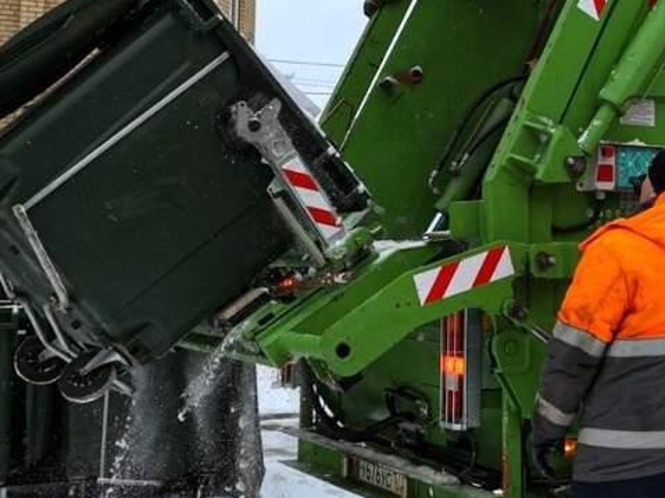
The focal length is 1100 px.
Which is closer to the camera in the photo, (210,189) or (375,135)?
(210,189)

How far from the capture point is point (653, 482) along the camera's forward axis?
9.12 feet

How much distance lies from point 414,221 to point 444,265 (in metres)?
1.55

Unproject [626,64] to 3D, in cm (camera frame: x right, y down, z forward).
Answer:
(92, -58, 339)

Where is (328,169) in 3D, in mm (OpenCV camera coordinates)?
(-13, -247, 3426)

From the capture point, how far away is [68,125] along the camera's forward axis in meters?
3.20

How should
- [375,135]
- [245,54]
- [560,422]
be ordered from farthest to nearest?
[375,135], [245,54], [560,422]

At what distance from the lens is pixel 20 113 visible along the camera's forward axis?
3.38 meters

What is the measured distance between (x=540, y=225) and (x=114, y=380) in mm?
1435

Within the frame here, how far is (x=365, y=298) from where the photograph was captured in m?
3.56

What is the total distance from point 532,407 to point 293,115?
118 centimetres

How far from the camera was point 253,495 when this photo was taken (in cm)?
566

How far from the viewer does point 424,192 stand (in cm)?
481

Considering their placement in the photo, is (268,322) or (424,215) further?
(424,215)

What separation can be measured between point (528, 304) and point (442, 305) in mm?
316

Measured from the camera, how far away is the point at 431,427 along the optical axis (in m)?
4.19

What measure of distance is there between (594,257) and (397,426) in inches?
72.5

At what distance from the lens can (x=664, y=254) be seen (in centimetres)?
268

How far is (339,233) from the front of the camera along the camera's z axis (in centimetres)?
349

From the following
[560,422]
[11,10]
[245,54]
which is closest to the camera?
[560,422]

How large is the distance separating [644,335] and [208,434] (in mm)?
3380

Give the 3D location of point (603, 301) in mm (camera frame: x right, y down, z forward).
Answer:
(664, 130, 2670)
